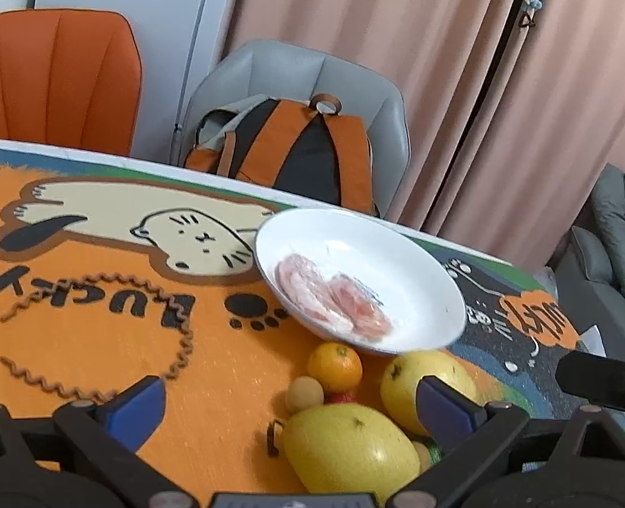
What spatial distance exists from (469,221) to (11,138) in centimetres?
177.3

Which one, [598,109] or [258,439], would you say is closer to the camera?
[258,439]

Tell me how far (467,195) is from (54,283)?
67.52 inches

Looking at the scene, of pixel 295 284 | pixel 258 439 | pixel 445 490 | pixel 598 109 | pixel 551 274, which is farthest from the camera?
pixel 551 274

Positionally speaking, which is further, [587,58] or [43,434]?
[587,58]

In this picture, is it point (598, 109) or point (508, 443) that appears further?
point (598, 109)

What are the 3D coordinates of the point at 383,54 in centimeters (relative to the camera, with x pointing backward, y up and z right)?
(-142.4, 75.1, 27.0)

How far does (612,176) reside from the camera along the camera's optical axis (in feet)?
5.92

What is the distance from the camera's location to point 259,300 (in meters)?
0.36

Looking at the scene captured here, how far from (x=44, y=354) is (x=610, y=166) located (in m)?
2.46

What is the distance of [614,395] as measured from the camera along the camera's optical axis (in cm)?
13.1

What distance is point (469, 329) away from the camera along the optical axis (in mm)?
428

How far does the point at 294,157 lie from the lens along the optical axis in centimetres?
76.5

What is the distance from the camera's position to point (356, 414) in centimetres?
22.1

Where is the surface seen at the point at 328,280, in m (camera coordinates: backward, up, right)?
(-0.408, -0.026, 0.016)

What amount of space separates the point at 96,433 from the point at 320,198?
2.287ft

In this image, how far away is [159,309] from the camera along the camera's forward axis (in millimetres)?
313

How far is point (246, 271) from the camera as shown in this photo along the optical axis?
389 millimetres

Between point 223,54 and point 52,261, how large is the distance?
129.9 centimetres

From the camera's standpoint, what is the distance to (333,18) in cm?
135.2

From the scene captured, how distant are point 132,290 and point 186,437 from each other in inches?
5.55

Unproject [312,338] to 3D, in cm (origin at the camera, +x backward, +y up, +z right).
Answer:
(-34.2, -7.0, 0.0)

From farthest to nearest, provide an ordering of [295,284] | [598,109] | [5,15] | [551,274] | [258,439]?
[551,274], [598,109], [5,15], [295,284], [258,439]
